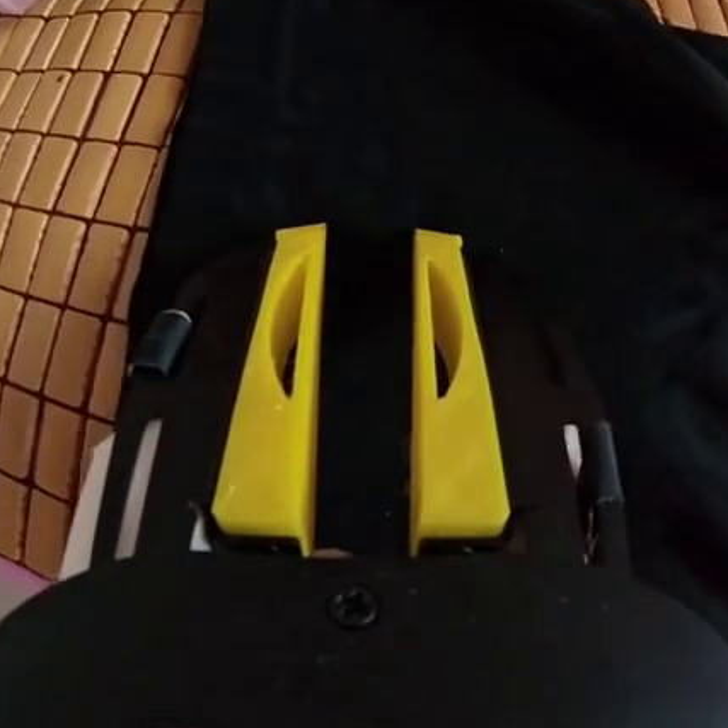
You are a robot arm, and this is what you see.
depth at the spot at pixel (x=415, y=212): 8.9 in
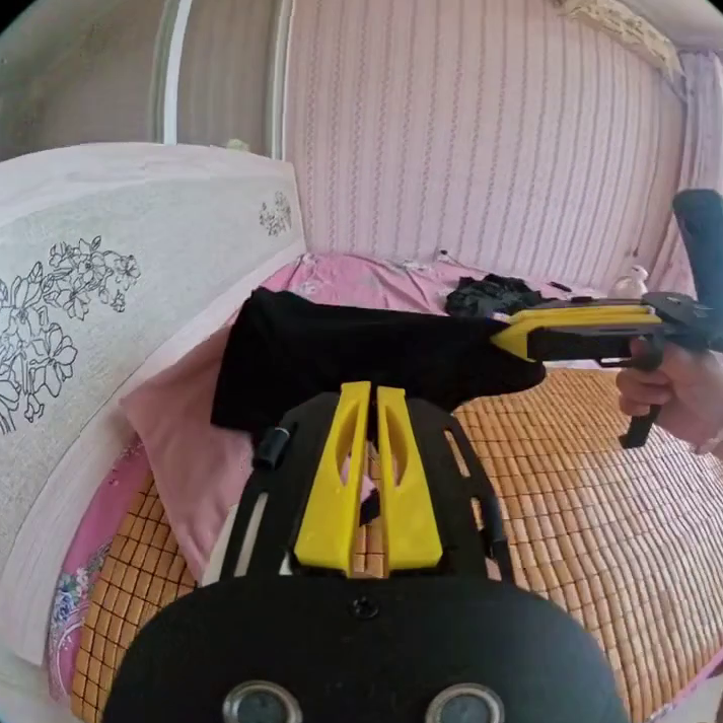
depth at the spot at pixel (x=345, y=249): 87.6 in
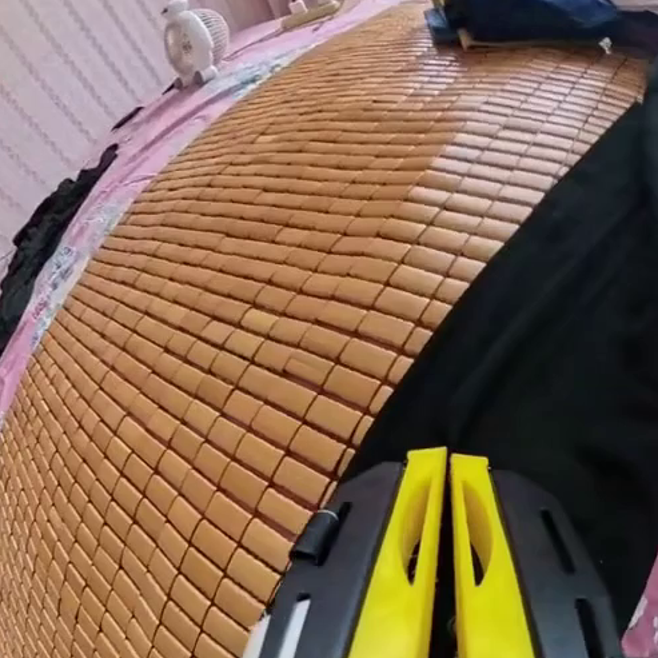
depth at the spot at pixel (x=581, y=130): 17.3 in
